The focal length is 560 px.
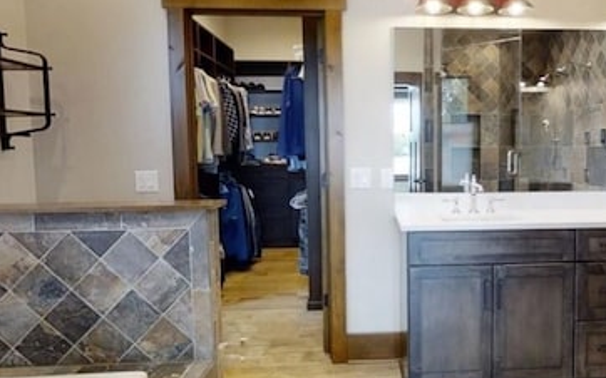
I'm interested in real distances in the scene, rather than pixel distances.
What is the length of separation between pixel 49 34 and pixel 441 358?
8.86 ft

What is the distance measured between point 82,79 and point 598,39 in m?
2.99

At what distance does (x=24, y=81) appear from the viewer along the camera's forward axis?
2.88m

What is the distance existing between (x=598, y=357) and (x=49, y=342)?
268cm

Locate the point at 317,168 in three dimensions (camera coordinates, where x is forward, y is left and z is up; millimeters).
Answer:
(3993, -86, 146)

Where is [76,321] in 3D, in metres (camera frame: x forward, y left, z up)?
(1.98, 0.84, -0.50)

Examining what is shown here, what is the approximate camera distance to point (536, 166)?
11.7ft

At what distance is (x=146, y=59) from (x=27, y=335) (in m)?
1.67

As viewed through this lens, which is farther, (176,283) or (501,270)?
(501,270)

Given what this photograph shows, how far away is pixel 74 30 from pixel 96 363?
1873 millimetres

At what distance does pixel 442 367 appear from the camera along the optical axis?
294cm

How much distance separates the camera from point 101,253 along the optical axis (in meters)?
1.96

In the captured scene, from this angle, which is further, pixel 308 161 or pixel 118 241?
pixel 308 161

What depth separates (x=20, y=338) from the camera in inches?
77.2

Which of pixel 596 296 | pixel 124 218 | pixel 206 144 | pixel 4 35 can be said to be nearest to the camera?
pixel 124 218

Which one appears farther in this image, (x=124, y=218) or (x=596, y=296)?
(x=596, y=296)

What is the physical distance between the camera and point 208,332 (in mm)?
2044

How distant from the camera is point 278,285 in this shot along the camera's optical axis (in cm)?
510

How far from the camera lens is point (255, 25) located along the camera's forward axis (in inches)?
270

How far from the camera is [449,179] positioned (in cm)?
348

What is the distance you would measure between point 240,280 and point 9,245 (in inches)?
137

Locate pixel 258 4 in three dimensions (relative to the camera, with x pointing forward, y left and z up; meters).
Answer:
(3.12, 0.26, 1.03)

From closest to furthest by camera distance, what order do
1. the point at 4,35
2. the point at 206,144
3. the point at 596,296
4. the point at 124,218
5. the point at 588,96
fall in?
the point at 124,218
the point at 4,35
the point at 596,296
the point at 588,96
the point at 206,144
